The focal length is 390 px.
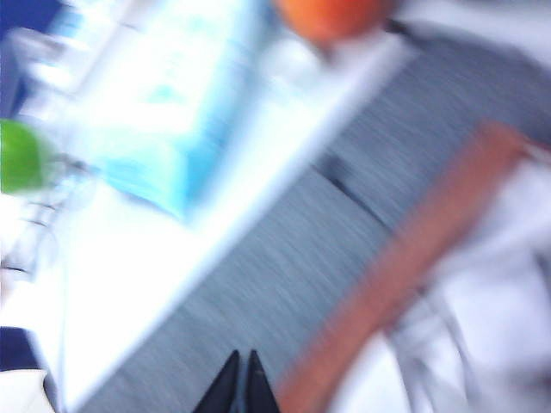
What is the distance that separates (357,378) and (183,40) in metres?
0.295

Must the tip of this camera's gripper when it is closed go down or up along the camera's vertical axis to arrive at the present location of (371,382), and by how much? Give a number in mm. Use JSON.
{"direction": "down", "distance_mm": 29}

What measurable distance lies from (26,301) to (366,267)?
0.361 metres

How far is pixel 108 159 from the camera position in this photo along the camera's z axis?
332mm

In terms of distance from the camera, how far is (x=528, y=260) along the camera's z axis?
0.143m

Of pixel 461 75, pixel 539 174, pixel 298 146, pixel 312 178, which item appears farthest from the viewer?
pixel 298 146

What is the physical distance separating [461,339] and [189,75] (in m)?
0.262

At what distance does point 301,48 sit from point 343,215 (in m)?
0.146

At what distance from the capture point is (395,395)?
0.148 meters

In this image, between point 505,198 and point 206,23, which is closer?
point 505,198

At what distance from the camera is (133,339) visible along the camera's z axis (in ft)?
0.968

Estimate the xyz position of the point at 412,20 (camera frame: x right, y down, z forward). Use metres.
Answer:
(0.090, -0.126, 0.267)

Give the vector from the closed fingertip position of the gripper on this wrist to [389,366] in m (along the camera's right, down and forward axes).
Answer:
(0.049, 0.023, 0.050)

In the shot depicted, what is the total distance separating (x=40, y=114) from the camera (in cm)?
50.8

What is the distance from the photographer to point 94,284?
344 mm

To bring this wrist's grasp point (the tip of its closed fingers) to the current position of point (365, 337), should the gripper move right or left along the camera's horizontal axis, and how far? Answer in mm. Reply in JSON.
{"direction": "right", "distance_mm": 41}

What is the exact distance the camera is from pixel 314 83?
290 millimetres

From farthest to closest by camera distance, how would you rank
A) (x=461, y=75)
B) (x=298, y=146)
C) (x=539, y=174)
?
1. (x=298, y=146)
2. (x=461, y=75)
3. (x=539, y=174)

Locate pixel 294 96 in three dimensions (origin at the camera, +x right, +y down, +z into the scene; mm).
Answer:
(10, -82, 297)

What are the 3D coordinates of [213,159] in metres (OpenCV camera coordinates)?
(-0.052, -0.036, 0.305)

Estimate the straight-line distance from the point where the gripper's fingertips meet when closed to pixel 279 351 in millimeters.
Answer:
116

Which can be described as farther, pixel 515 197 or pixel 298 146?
pixel 298 146

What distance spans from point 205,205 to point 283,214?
0.099 metres

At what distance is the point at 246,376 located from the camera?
0.091 metres

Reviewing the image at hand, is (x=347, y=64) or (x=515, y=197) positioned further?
(x=347, y=64)

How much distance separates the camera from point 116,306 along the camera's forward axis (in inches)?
12.53
